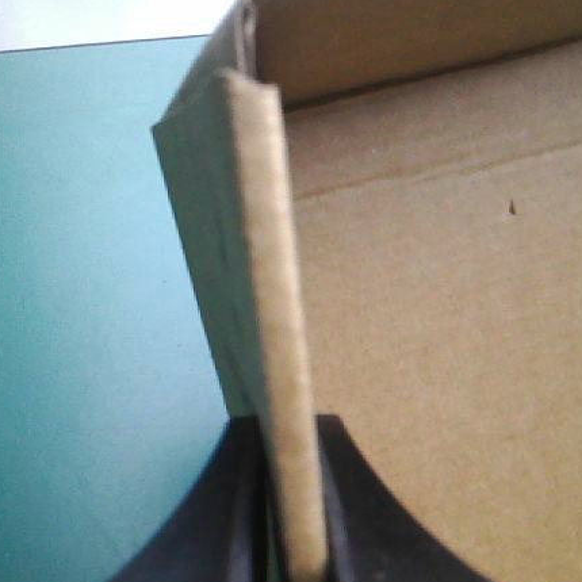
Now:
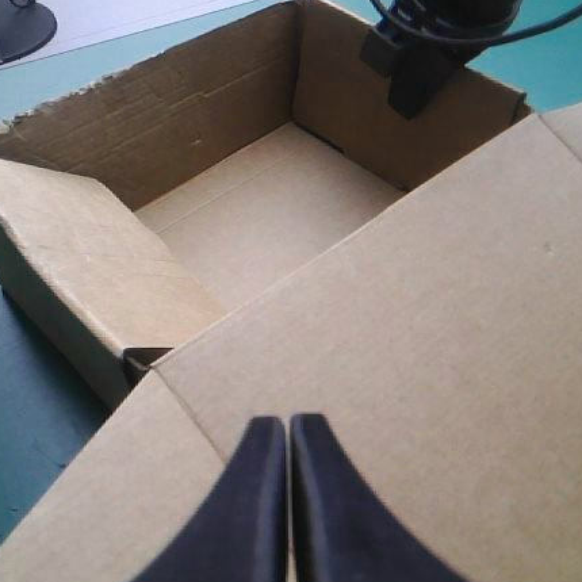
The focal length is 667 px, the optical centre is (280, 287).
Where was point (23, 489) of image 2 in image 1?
out of view
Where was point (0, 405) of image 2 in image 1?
out of view
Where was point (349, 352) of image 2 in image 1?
out of view
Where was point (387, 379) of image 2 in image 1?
out of view
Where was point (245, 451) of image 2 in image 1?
on the gripper
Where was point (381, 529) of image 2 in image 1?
on the gripper
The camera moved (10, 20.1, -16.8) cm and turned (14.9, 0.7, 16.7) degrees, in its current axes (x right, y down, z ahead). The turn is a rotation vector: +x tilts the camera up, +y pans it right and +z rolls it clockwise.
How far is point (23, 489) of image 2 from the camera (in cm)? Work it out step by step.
In image 1: out of view, so can't triangulate
Depth by eye ≈ 34.9 cm
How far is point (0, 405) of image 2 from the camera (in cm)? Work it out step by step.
In image 1: out of view, so can't triangulate
Depth by eye ≈ 38.3 cm
